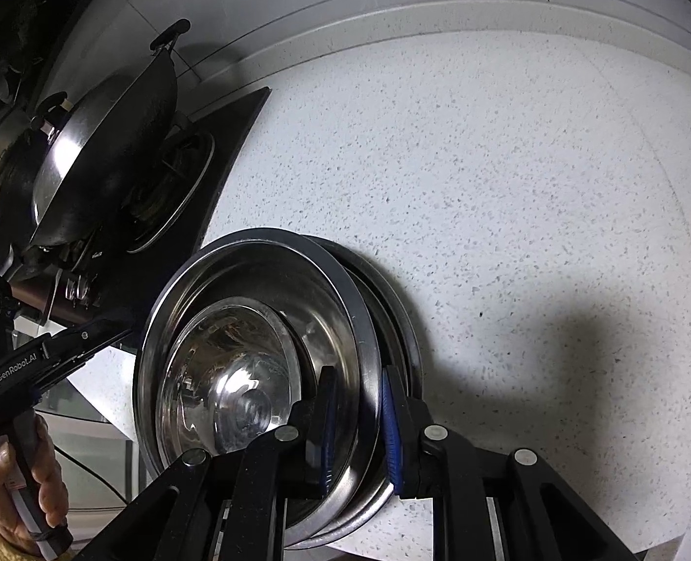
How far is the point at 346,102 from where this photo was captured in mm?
271

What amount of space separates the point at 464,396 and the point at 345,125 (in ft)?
0.793

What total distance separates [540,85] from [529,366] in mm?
258

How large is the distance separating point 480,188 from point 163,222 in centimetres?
32.9

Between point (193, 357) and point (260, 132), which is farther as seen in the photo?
point (260, 132)

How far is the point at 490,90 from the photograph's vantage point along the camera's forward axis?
21.1 centimetres

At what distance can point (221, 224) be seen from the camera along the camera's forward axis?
259mm

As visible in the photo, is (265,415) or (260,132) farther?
(260,132)

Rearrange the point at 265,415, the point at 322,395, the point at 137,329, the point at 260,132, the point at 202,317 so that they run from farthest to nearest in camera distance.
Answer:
the point at 260,132 > the point at 137,329 > the point at 202,317 > the point at 265,415 > the point at 322,395

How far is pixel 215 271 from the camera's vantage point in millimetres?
182

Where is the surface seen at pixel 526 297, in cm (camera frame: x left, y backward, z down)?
(-9.6, -13.8, 0.8)

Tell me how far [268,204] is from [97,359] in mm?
304

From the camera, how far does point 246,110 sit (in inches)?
13.91

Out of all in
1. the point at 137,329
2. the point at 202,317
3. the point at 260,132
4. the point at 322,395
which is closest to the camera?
the point at 322,395

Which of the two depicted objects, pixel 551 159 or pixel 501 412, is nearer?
pixel 501 412

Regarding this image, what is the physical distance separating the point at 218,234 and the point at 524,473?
273 mm

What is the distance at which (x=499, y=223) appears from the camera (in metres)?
0.160

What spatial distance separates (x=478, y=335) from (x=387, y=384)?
0.066 m

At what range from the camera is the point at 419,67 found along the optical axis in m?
0.261

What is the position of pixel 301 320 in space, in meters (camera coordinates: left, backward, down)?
(0.022, -0.153, 0.020)

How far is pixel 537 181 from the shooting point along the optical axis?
16.0cm

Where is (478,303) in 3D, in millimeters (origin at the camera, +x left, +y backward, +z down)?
(-70, -147, 12)

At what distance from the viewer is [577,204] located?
0.144 meters
